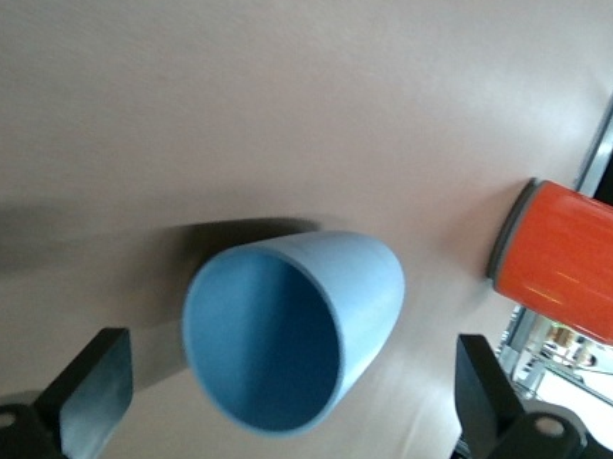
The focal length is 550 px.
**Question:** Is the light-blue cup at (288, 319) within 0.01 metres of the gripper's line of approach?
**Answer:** no

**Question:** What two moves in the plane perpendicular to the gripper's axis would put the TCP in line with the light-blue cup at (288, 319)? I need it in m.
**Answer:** 0.009 metres to the left, 0.026 metres down

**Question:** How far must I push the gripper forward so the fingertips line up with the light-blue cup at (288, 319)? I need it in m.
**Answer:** 0.099 metres

